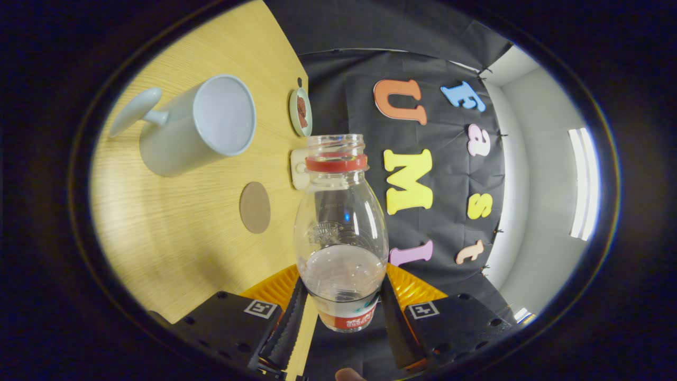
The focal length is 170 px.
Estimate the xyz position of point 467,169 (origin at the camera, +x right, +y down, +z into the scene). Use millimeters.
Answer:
(802, -204, 907)

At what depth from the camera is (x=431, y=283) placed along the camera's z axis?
997 mm

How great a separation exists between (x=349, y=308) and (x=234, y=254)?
0.197 metres

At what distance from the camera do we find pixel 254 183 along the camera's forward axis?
0.963ft

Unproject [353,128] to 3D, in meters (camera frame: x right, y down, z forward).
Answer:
(0.043, -0.390, 0.797)

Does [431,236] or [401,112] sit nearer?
[401,112]

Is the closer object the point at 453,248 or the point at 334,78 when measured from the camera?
the point at 334,78

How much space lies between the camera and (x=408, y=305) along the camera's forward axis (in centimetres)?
6.8

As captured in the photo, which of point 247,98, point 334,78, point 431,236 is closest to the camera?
point 247,98

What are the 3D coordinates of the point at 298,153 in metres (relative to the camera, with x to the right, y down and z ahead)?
(-0.125, -0.135, 0.449)

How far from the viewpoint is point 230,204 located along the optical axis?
22.0 centimetres

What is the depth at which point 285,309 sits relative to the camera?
0.070m

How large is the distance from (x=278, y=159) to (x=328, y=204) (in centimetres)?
37.0

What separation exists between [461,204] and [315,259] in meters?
1.149

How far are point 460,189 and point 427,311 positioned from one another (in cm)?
111.4

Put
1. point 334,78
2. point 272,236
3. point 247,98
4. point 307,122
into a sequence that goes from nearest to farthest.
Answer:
1. point 247,98
2. point 272,236
3. point 307,122
4. point 334,78

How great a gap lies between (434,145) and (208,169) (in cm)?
101.7

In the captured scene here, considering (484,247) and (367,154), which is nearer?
(367,154)

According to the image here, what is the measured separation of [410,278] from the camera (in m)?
0.101

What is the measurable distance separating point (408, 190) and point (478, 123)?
2.838 ft

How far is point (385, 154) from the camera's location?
83.1 cm

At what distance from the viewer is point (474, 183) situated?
930mm

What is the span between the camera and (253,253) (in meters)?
0.250
